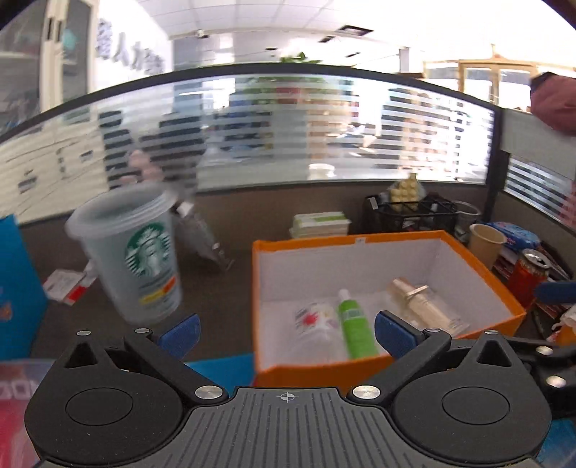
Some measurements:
Subtracting the depth of the gold bottle @ (x=424, y=305) from that of the point at (x=146, y=111) gives 2.3 inches.
As far as I can tell, the orange box @ (x=360, y=374) is 7.5 inches from the camera.
The distance separating the orange box @ (x=360, y=374) and the point at (x=490, y=146) is roughly 26.5 inches.
The distance between the camera and the point at (x=466, y=245) comes out to 20.6 inches.
Along the camera's viewing axis, the green bottle @ (x=354, y=331) is 12.5 inches out.
From the gold bottle @ (x=424, y=305) to the green bottle @ (x=354, y=331) it is 3.8 inches.
When the point at (x=421, y=51) and the point at (x=323, y=83) are compared by camera distance, the farther is the point at (x=421, y=51).
